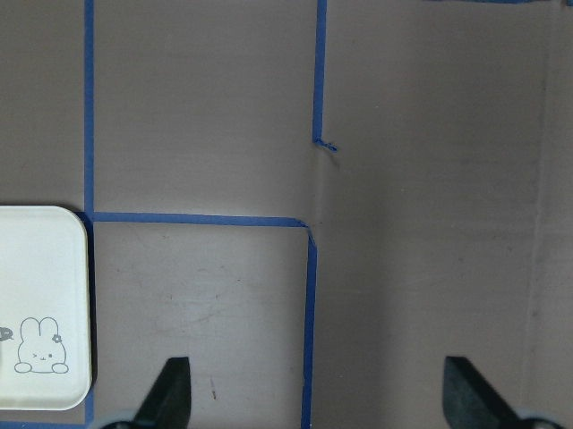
How far forward of the tool tip is the line-drawn rabbit at column 40, row 350, along the tool axis? about 27.8 centimetres
